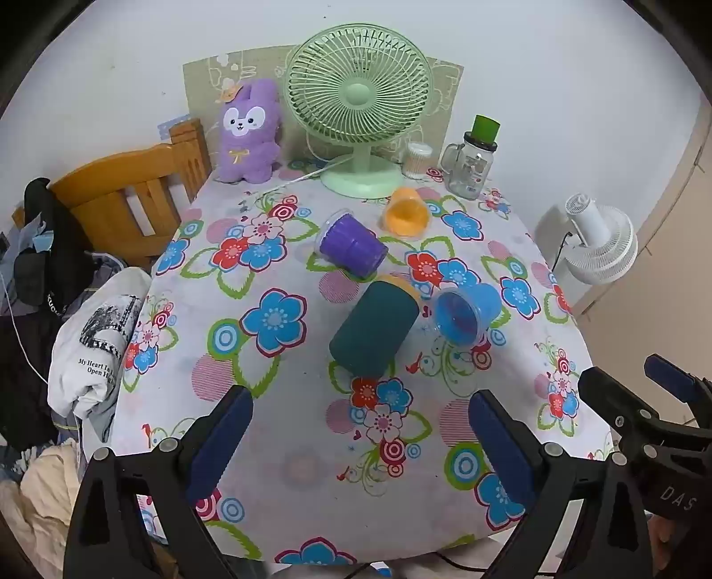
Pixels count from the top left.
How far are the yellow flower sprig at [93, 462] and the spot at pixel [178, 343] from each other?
Yellow flower sprig not found
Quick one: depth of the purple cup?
34.3 cm
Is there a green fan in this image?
Yes
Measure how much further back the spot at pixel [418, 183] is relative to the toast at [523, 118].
No toast visible
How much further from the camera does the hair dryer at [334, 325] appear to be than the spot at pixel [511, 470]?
Not in frame
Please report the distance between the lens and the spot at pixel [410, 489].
23.5 cm
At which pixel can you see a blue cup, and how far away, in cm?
[465, 312], 30.8 cm
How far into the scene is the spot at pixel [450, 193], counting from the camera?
54.5 cm
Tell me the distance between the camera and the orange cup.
42.4 cm
